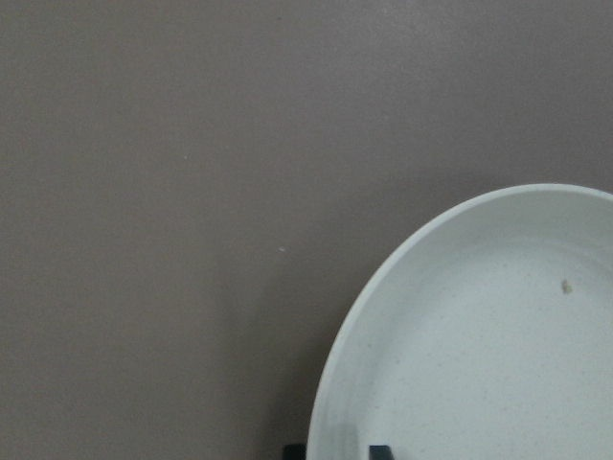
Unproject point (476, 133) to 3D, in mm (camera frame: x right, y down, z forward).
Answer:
(76, -44, 199)

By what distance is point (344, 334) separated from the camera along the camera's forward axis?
144 millimetres

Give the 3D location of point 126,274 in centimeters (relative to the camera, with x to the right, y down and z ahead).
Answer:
(-6.3, 1.5, 15.6)

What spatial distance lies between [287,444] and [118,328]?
0.236ft

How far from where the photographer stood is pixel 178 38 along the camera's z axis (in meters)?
0.175

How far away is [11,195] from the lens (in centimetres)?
15.2

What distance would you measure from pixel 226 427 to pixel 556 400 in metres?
0.130

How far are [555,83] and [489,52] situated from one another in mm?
37

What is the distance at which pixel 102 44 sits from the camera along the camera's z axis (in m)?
0.168

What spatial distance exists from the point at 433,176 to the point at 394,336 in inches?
2.83

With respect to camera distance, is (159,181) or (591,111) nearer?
(159,181)

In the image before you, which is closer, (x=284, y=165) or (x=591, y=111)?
(x=284, y=165)

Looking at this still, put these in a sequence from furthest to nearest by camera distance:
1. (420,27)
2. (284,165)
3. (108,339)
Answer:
1. (420,27)
2. (284,165)
3. (108,339)

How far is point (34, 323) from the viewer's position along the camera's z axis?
14.7 centimetres

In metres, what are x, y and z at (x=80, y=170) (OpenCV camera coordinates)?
(-0.081, -0.022, 0.159)

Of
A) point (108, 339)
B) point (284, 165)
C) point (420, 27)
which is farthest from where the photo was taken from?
point (420, 27)

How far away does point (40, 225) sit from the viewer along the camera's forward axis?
153 millimetres

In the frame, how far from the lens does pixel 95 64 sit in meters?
0.167

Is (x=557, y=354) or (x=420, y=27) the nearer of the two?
(x=557, y=354)

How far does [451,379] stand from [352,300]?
47 millimetres

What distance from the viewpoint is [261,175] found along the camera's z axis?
0.569 feet

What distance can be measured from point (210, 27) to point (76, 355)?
0.133 m

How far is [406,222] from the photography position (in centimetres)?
18.4
